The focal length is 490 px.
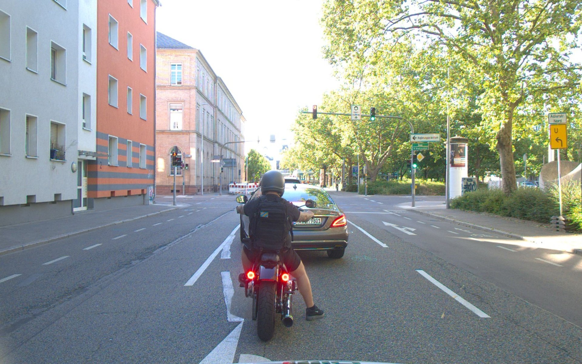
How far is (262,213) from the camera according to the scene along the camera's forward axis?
4.94 metres

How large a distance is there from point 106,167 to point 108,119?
2.19m

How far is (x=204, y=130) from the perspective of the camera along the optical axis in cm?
5373

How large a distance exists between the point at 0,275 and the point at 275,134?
44206 millimetres

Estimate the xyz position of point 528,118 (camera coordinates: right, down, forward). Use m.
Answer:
(10.55, -2.63, 22.22)

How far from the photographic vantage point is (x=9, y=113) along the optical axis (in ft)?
49.0

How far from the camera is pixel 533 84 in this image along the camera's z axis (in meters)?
24.1

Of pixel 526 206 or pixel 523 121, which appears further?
pixel 523 121

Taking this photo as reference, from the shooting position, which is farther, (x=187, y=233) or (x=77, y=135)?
(x=77, y=135)

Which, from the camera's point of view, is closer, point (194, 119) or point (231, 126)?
point (194, 119)

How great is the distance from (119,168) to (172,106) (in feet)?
81.0

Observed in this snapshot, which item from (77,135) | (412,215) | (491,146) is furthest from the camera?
(491,146)

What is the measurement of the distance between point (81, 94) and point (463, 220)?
16.2m

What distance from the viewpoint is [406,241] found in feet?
41.7

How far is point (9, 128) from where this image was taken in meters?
14.9

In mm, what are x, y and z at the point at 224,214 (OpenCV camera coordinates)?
(-3280, 1552, 22476)

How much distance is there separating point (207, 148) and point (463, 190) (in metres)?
34.1

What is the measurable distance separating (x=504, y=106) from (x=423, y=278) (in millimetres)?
14684

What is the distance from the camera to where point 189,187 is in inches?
1890

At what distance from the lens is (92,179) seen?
21844mm

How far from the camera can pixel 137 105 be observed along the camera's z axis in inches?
1087

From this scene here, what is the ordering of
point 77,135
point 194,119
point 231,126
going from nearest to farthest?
point 77,135 → point 194,119 → point 231,126

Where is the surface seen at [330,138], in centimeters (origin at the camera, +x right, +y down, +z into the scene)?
(502, -564, 7122)
